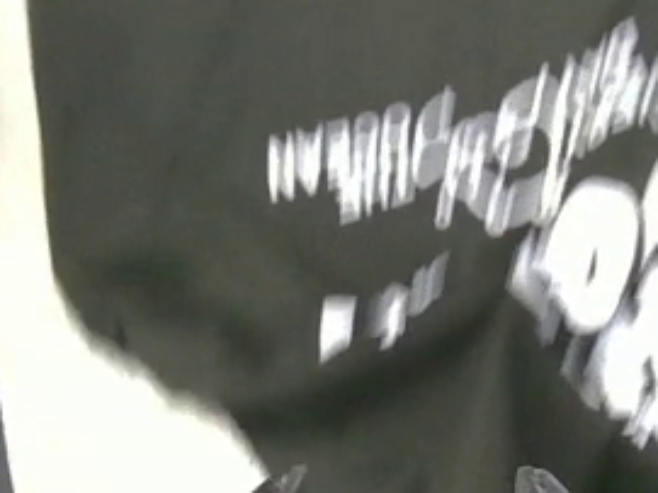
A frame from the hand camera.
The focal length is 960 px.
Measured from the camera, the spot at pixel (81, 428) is 39.4 centimeters away.
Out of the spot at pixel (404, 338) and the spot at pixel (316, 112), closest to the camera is the spot at pixel (404, 338).
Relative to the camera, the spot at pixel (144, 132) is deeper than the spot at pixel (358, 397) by 10.2 centimeters.
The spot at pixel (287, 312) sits 37.5 centimeters from the camera.
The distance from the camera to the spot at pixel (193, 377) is 35.4 centimeters.
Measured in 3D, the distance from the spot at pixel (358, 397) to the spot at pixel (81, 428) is 13.3 centimeters.
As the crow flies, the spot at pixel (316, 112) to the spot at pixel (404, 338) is 13.4 centimeters.
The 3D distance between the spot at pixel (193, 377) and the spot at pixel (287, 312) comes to 4.6 centimeters.
